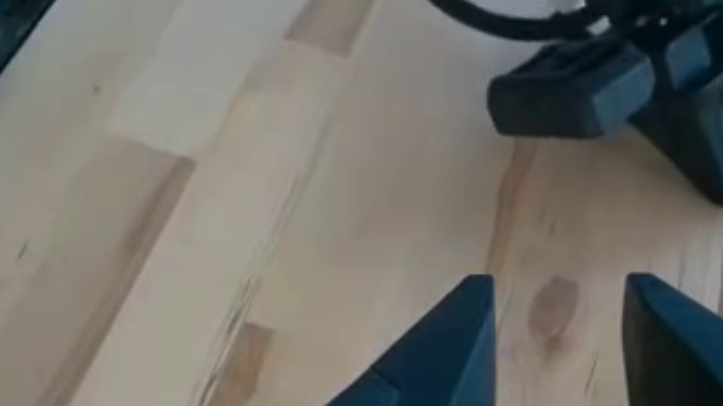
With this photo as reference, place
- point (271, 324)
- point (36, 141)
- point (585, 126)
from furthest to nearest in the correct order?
point (36, 141) > point (271, 324) > point (585, 126)

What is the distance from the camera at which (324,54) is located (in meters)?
0.333

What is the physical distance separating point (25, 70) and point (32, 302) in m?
0.105

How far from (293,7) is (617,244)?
0.183 m

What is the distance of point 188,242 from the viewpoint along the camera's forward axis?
11.62 inches

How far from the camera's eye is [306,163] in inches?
12.14

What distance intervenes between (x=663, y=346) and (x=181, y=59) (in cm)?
29.0

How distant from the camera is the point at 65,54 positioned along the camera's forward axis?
33.6cm

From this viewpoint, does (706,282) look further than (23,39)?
No

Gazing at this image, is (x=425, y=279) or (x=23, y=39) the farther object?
(x=23, y=39)

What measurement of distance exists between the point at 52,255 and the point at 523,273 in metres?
0.179

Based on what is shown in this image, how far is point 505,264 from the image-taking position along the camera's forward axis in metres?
0.285

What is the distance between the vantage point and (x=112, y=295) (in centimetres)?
28.7

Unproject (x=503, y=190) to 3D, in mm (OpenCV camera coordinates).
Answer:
(60, -5, 300)

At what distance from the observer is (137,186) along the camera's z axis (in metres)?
0.306

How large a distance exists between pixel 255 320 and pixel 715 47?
0.208 meters

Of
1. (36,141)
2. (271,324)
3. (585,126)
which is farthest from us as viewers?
(36,141)

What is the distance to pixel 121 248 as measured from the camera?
0.967ft

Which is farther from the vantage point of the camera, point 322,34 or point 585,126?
point 322,34

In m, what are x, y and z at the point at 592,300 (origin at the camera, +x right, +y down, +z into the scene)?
(0.092, 0.039, 0.277)

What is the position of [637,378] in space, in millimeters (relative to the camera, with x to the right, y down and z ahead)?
(35, 23, 89)

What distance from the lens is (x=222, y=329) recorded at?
0.279 m

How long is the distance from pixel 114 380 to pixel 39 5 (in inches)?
6.90
